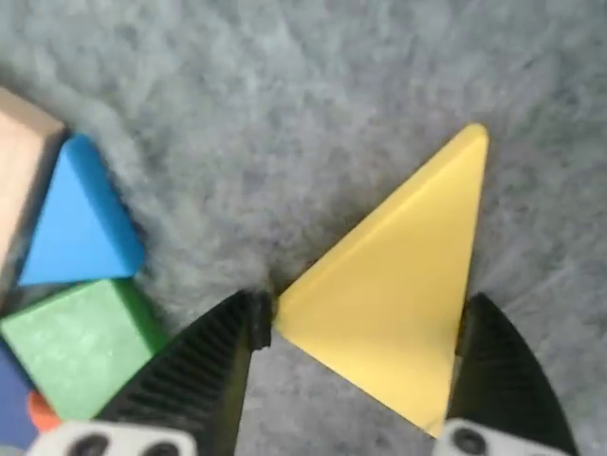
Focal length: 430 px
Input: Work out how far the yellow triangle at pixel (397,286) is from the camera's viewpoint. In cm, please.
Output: Measured from the camera, the yellow triangle at pixel (397,286) is 10.6 centimeters away.
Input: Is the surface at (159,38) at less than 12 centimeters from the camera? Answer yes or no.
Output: yes
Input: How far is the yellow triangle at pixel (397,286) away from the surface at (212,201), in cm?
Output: The distance from the yellow triangle at pixel (397,286) to the surface at (212,201) is 5.0 centimeters.
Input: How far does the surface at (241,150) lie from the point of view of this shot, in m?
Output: In camera coordinates, the surface at (241,150) has a depth of 0.098 meters.
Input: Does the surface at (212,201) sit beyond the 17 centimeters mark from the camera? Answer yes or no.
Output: no
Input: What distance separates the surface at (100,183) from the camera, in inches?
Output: The z-distance from the camera to the surface at (100,183) is 3.8 inches.
